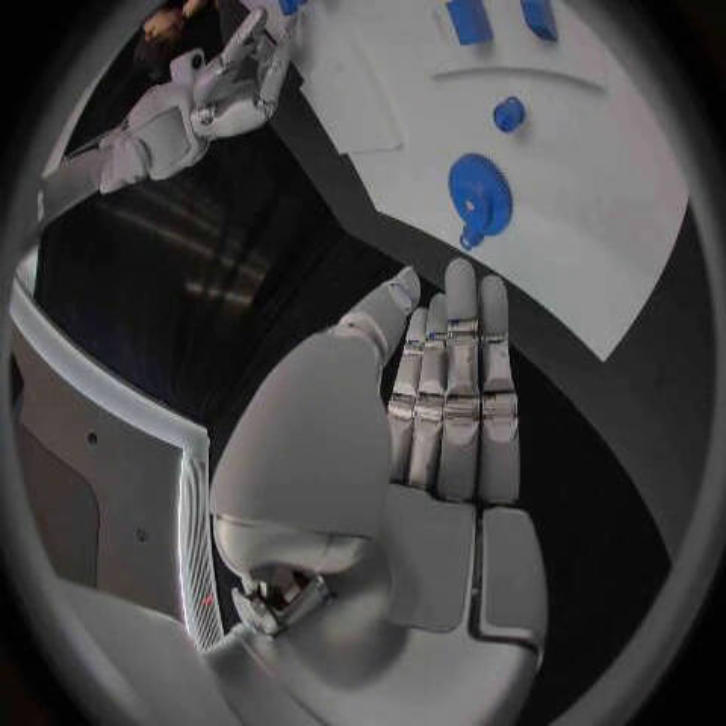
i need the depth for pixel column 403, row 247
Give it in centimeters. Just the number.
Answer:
37.5
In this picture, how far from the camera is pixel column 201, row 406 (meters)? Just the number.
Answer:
1.268
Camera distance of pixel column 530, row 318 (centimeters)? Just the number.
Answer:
19.0
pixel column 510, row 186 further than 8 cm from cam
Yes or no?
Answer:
yes
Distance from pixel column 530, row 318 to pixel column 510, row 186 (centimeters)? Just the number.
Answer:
13.2
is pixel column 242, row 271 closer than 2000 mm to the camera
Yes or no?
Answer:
yes
